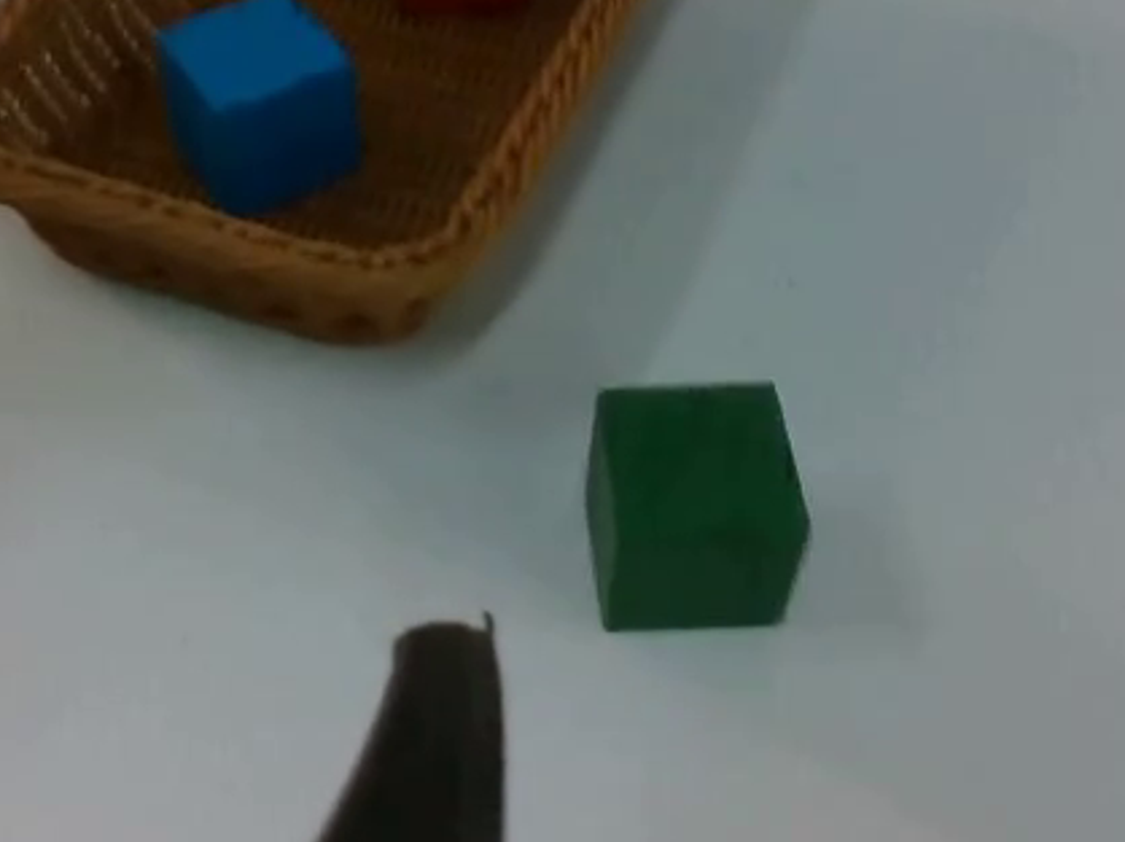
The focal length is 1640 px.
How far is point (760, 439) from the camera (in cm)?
43.2
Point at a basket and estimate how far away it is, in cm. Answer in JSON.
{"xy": [224, 275], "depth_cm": 50.1}
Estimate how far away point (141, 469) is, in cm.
49.5
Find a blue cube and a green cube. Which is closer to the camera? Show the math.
Blue cube: pixel (254, 95), depth ≈ 51.9 cm
Green cube: pixel (698, 507), depth ≈ 41.8 cm
Depths: 41.8 < 51.9
Closer: green cube
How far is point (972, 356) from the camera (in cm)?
51.3
